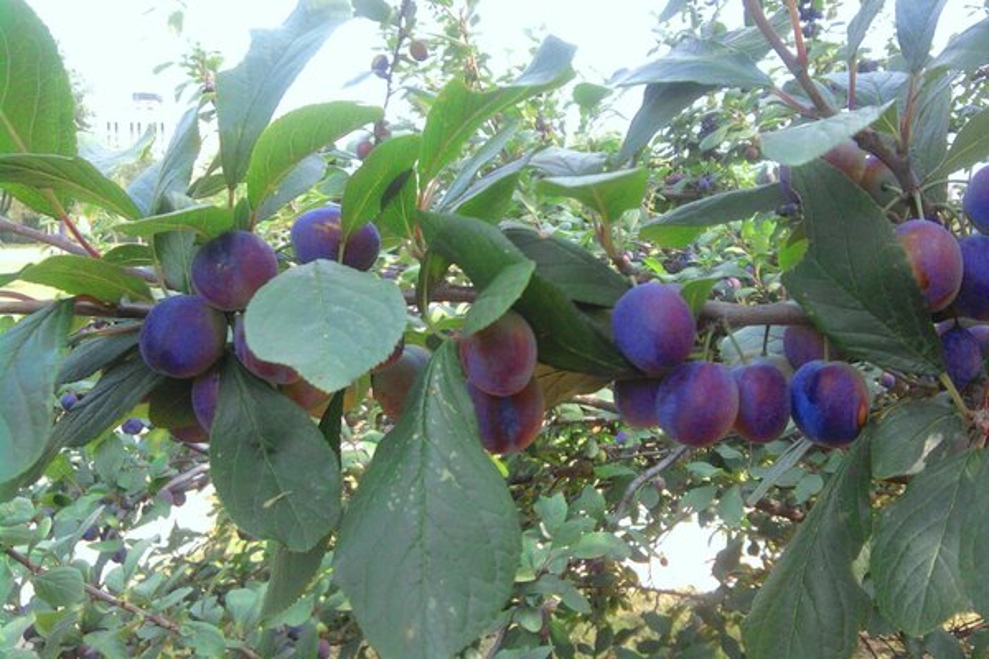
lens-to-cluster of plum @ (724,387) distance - 396 mm
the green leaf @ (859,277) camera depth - 386 mm
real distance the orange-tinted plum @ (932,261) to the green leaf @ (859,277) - 27 mm
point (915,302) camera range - 391 mm
